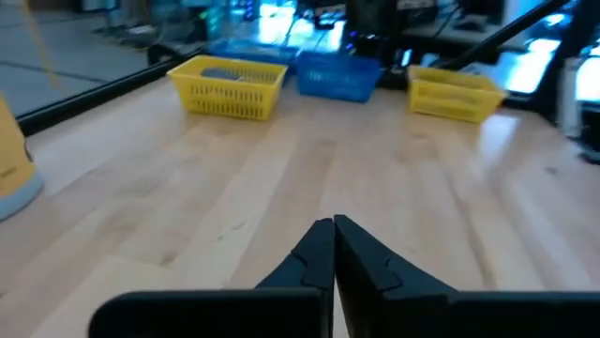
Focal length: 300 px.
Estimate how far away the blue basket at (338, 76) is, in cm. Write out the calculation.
Actual size ~ 13.7 cm
Edges: (298, 71), (376, 81)
Size in the image = sqrt((376 - 298)**2 + (81 - 71)**2) = 79 px
Depth = focal length * actual size / size in the image = 300 * 13.7 / 79 = 52.0 cm
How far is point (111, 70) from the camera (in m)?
2.632
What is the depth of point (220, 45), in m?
0.574
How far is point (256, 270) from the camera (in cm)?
22.7
